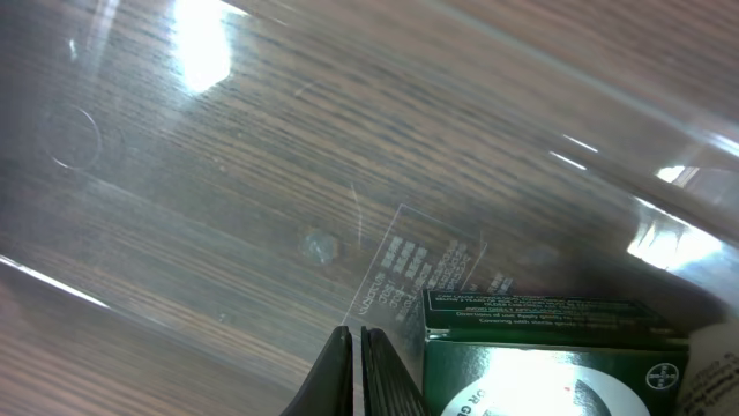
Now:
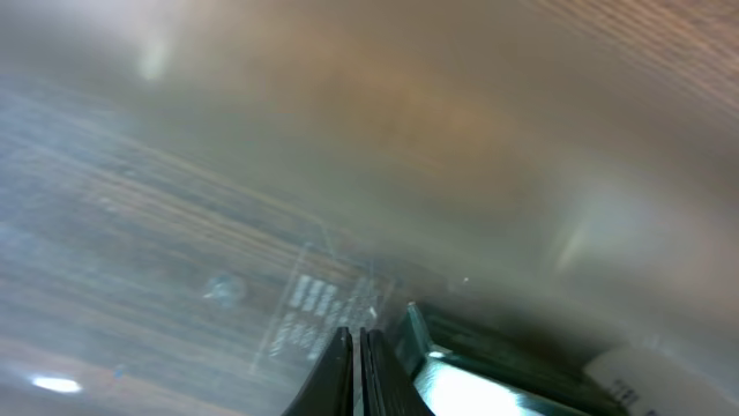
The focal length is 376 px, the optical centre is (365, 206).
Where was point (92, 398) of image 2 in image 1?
[199, 341]
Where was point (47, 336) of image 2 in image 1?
[163, 284]
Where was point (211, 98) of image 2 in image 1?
[317, 63]
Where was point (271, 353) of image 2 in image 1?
[360, 312]
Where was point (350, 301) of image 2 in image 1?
[440, 264]
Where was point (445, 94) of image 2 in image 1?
[548, 55]
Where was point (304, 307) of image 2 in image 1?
[394, 269]
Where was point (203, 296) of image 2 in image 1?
[299, 253]
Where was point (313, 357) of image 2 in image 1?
[399, 319]
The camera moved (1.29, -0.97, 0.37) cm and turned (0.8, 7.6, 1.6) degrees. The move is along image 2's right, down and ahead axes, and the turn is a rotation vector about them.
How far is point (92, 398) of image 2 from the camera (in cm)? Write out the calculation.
Same point in image 1: (199, 341)
Lens distortion: small
Corrected for the turn = (199, 341) rotated by (-0.8, -7.6, -1.6) degrees = (139, 363)
Disparity in x = 139 - 92 = 47 px
Pixels from centre = 139 - 365 = -226 px
Depth = (focal length * move right - pixels from centre * move ahead) / disparity = (376 * 1.29 - (-226) * 0.37) / 47 = (485.04 - (-83.62)) / 47 = 568.66 / 47 = 12.1 cm
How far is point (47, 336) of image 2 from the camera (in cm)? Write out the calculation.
Same point in image 1: (163, 284)
Lens distortion: small
Corrected for the turn = (163, 284) rotated by (-0.8, -7.6, -1.6) degrees = (95, 303)
Disparity in x = 95 - 47 = 48 px
Pixels from centre = 95 - 365 = -270 px
Depth = (focal length * move right - pixels from centre * move ahead) / disparity = (376 * 1.29 - (-270) * 0.37) / 48 = (485.04 - (-99.9)) / 48 = 584.94 / 48 = 12.2 cm
